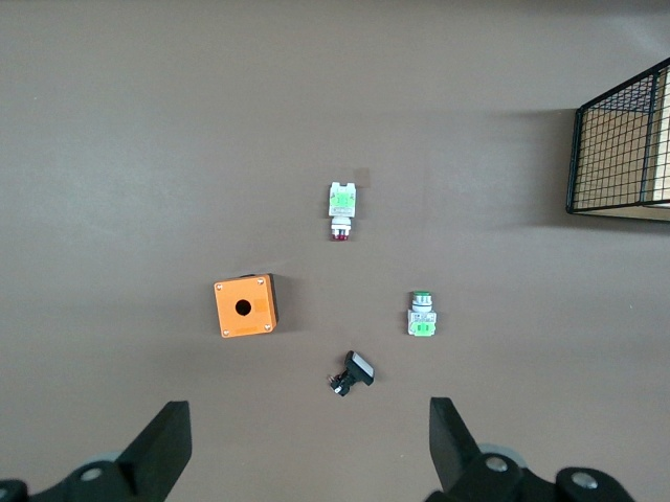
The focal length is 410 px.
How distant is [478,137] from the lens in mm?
602

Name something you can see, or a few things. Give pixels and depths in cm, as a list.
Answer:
- table (126, 126): 60.2 cm
- red button (342, 211): 58.3 cm
- rack (623, 151): 50.6 cm
- green switch (422, 314): 58.9 cm
- orange box (245, 305): 56.2 cm

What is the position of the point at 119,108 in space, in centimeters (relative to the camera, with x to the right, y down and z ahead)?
(-32.6, -22.0, 60.1)

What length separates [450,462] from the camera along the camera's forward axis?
0.397 feet

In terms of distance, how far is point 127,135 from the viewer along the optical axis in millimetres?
603

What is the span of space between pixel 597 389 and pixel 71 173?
2.844ft

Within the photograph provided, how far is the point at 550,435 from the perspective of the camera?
2.047 feet

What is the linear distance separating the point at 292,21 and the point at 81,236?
45.3 centimetres

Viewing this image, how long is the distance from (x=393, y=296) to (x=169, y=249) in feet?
1.135

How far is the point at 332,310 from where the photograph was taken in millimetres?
616

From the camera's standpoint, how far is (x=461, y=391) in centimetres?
62.1

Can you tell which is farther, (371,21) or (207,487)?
(207,487)

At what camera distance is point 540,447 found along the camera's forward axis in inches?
24.61

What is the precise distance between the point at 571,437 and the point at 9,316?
88.6 cm

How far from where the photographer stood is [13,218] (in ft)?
2.000

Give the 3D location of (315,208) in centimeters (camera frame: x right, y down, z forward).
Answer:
(-3.4, -7.0, 60.8)
